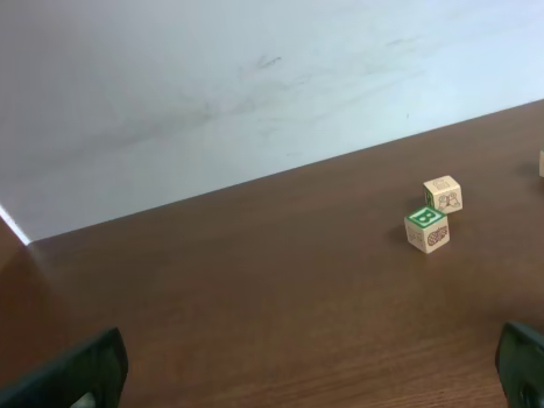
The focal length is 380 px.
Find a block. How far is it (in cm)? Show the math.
Pixel: (428, 234)
Edges: (408, 240), (447, 218)
Size in pixels = √((447 − 408)² + (240 − 218)²) = 45 px
True size ≈ 4.3 cm
Distance from the camera = focal length × true size ÷ size in pixels = 380 × 4.3 ÷ 45 = 36.3 cm
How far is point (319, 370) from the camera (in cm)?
28.9
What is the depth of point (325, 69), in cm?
55.5
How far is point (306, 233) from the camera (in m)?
0.46
